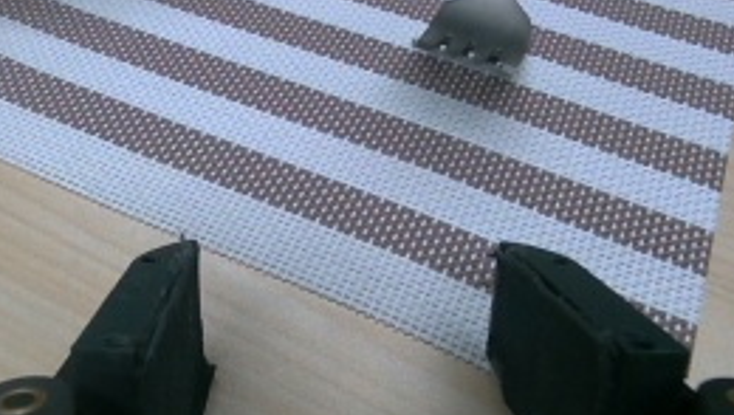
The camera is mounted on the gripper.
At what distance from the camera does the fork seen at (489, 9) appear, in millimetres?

161 millimetres.

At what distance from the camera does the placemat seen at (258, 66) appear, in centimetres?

14.9 centimetres.

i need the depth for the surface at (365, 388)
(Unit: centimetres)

10.6 centimetres.

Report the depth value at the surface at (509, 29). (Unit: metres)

0.158 metres.

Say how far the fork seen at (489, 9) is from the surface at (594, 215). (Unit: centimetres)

6.1 centimetres.

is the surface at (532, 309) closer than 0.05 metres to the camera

Nope.

